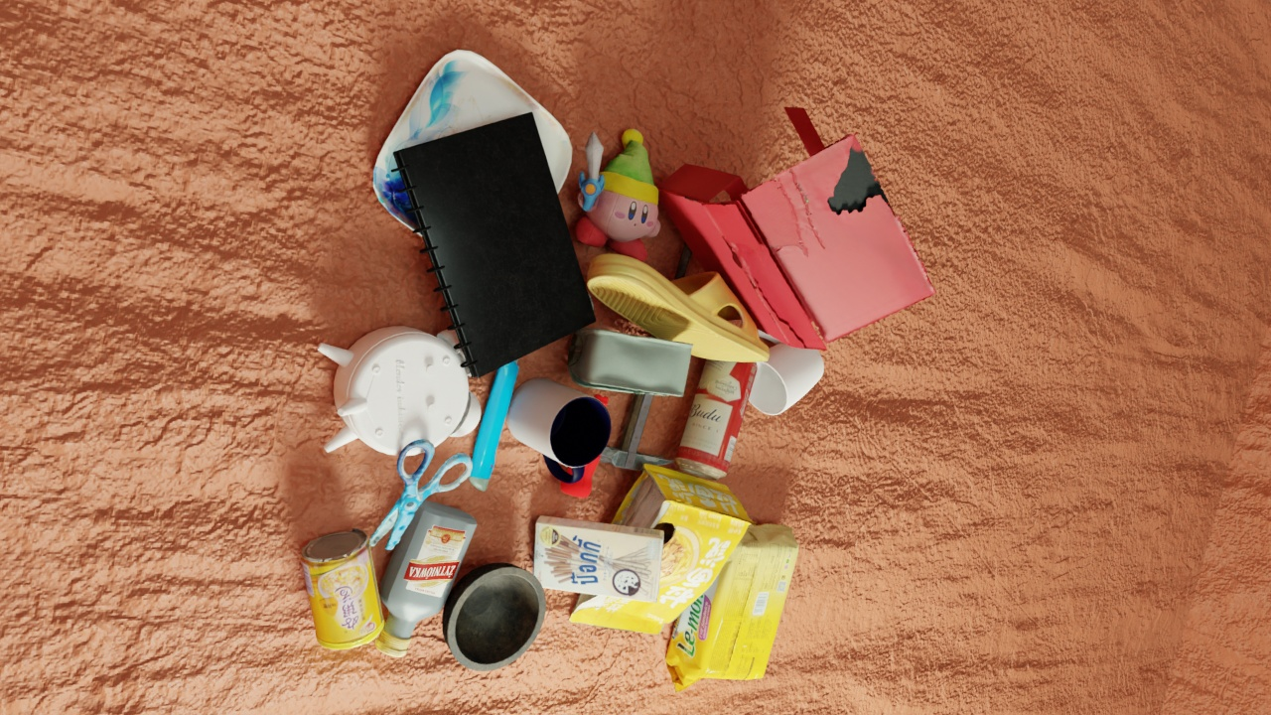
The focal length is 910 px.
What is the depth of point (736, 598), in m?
1.23
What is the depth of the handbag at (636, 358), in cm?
102.8
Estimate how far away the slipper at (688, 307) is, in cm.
104.7
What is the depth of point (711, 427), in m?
1.12
